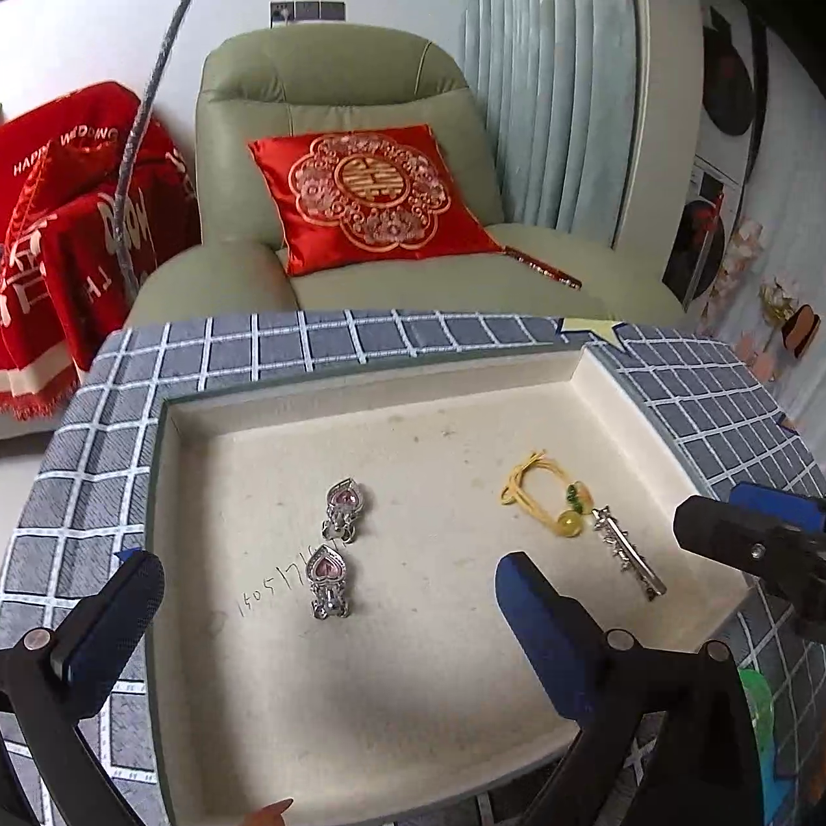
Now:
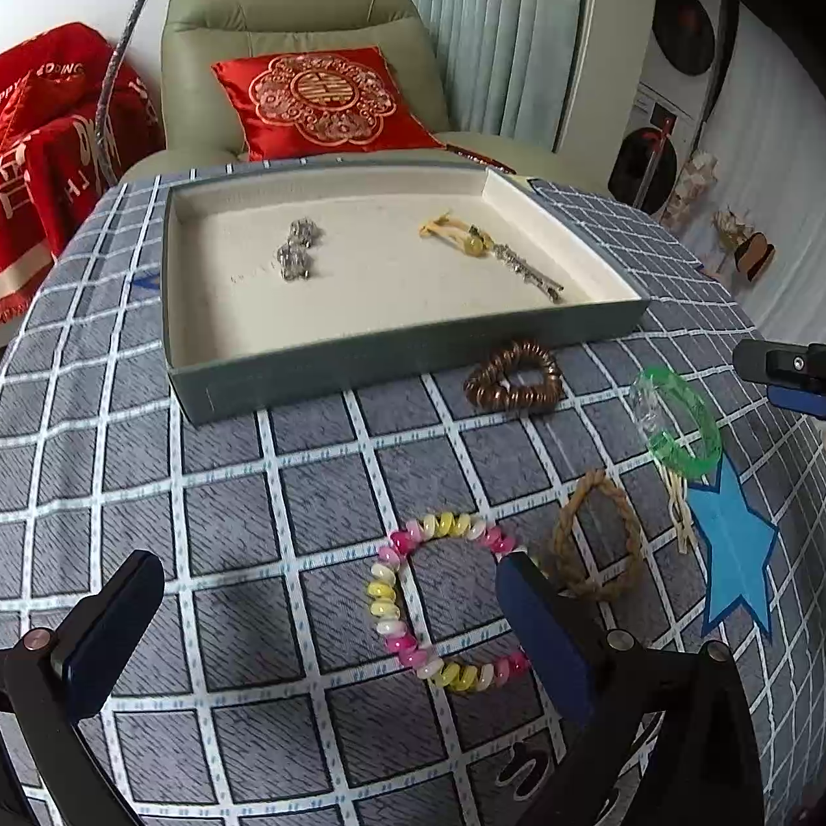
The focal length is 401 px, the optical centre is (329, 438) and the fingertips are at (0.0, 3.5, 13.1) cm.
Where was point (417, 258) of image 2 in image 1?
[494, 550]
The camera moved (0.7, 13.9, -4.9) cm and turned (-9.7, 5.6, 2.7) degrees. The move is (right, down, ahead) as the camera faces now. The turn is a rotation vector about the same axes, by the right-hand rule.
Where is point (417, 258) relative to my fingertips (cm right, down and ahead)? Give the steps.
Match in image 1: (494, 550)
Lens distortion: too large to triangulate
Depth ≈ 23.8 cm
Right of the camera ≈ 5.7 cm
Down from the camera ≈ -11.7 cm
Offset = (right, down, depth) − fingertips = (5.7, -11.7, 23.8) − (0.0, 3.5, 13.1) = (5.7, -15.2, 10.7) cm
Between the fingers? no
